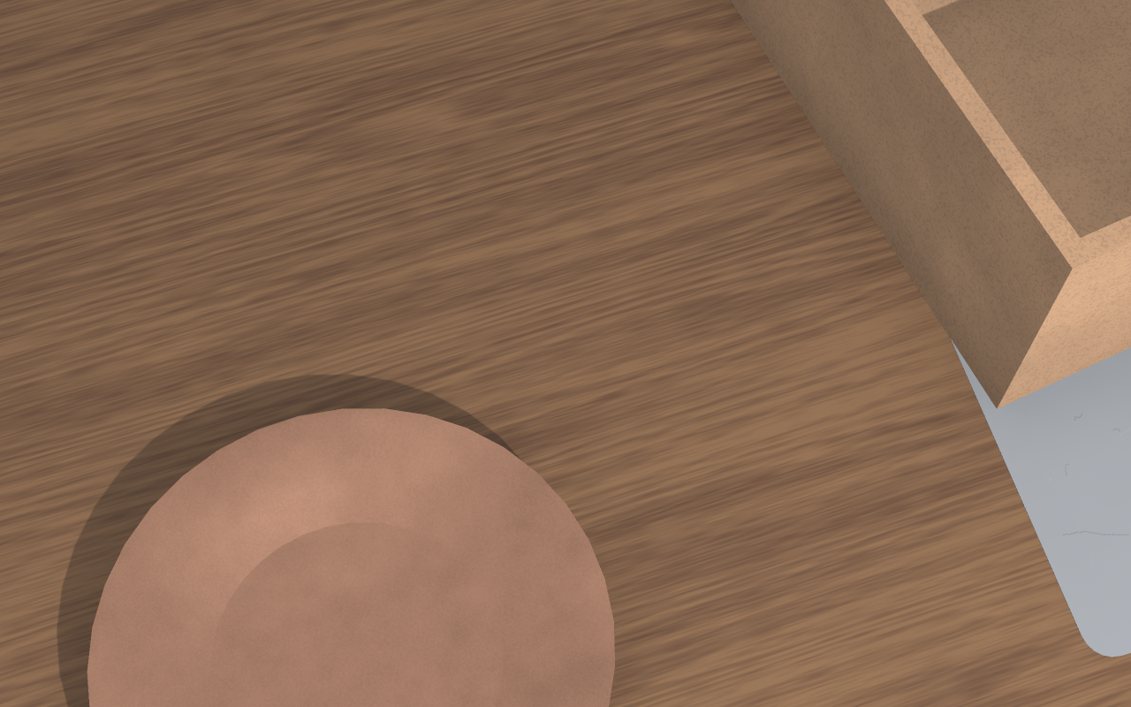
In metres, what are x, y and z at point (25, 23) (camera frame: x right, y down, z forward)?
(-0.255, -0.156, 0.820)

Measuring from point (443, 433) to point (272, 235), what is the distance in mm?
133

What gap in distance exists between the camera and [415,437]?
706 millimetres

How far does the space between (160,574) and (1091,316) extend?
0.380 metres

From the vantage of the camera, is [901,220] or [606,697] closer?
[606,697]

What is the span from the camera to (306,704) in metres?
0.670

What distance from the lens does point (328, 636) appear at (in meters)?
0.683

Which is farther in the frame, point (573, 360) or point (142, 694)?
point (573, 360)

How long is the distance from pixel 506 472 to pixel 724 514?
9.2 cm

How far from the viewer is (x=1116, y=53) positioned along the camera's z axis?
2.664ft

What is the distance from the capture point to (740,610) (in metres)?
0.693

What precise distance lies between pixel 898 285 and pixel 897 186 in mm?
47

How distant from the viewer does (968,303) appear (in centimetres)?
71.7

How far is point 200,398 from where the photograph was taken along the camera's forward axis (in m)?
0.733

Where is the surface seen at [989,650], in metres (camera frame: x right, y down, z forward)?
(0.167, 0.117, 0.686)

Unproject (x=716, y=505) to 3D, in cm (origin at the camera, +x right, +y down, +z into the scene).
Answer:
(6.2, 6.2, 71.3)

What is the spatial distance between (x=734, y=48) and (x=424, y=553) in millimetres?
287

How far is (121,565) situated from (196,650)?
44 millimetres

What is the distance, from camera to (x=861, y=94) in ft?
2.404

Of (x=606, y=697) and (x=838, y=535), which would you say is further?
(x=838, y=535)

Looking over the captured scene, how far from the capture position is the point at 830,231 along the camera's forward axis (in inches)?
30.37
